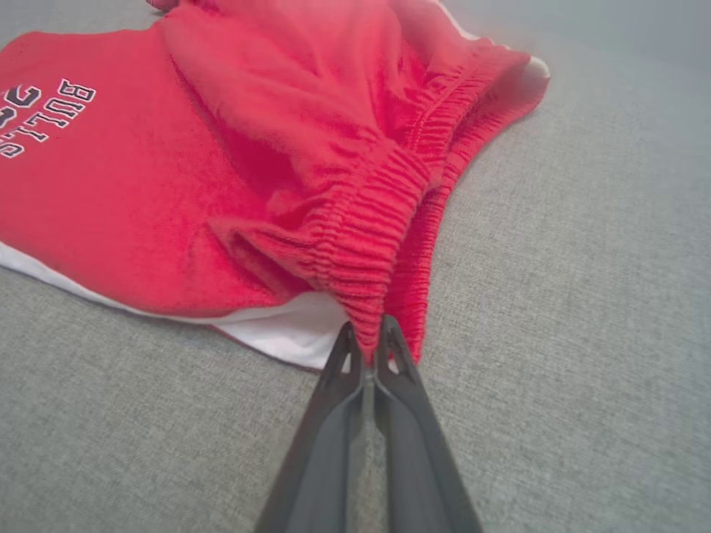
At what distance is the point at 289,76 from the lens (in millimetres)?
174

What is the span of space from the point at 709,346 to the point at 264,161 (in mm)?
169

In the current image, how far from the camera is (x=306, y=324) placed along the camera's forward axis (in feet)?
0.388

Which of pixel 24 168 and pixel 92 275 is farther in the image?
pixel 24 168

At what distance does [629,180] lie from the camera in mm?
161

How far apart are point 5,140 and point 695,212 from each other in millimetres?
314

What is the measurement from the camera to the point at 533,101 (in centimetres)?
18.9

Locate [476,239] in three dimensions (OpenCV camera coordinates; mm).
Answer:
(47, -10, 141)

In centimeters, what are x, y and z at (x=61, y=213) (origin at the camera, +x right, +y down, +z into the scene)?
(-12.1, -2.2, 15.2)

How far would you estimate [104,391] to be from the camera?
0.117 metres

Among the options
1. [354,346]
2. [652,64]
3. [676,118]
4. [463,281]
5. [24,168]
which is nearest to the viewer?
[354,346]

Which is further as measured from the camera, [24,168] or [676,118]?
[676,118]

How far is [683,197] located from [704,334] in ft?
0.234

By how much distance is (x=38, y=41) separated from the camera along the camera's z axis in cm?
23.0

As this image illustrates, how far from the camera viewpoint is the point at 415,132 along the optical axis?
0.483 ft

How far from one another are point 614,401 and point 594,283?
4.2 cm

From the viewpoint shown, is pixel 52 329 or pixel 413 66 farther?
pixel 413 66

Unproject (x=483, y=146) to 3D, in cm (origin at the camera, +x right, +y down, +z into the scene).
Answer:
(6.1, -5.6, 17.5)

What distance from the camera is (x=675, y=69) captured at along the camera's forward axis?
234 millimetres

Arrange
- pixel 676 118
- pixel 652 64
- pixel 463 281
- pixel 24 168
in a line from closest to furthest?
1. pixel 463 281
2. pixel 24 168
3. pixel 676 118
4. pixel 652 64

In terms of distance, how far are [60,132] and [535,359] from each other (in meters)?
0.231

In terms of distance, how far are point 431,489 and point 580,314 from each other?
0.094 meters

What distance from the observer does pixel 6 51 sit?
0.740 ft
